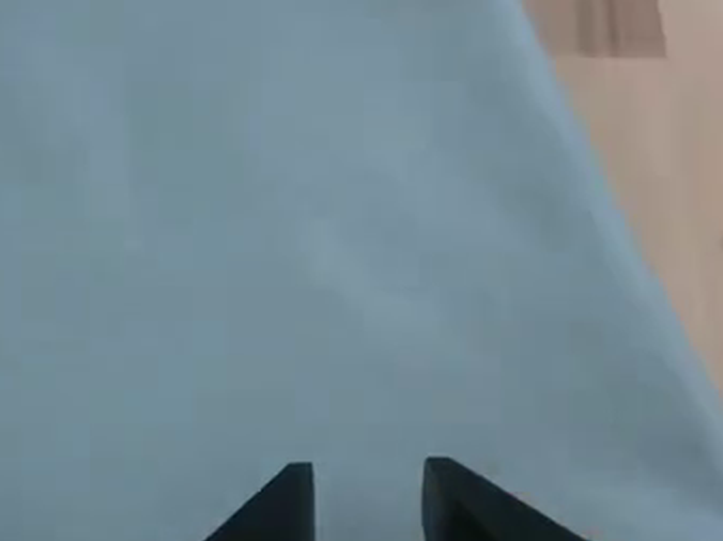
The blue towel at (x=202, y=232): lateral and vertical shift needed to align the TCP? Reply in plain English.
Along its own axes, the gripper should go toward the blue towel at (x=202, y=232) by 3.2 cm left and 3.2 cm up.
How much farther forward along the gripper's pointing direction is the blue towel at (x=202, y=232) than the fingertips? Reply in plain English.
The along-axis distance from the fingertips to the blue towel at (x=202, y=232) works out to 5.4 cm.
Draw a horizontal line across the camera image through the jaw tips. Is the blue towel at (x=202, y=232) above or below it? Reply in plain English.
In the camera image, the blue towel at (x=202, y=232) is above the jaw tips.
